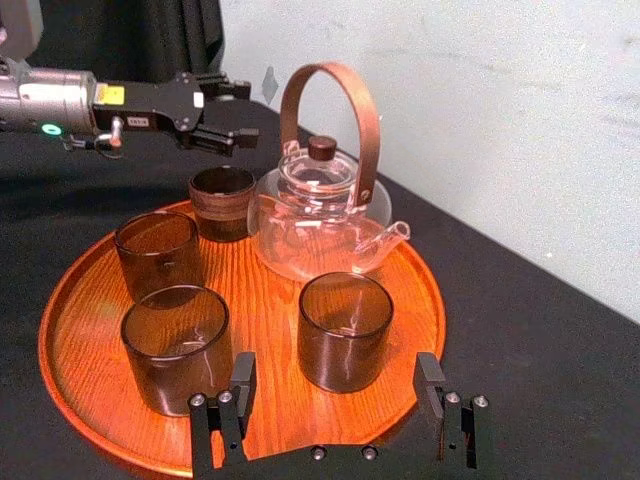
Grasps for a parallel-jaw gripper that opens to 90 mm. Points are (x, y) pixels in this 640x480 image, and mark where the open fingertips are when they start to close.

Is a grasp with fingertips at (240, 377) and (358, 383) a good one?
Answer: No

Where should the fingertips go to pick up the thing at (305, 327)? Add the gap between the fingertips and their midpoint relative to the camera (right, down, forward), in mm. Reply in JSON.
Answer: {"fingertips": [[284, 321], [402, 340]], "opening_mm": 87, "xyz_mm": [15, 62, 288]}

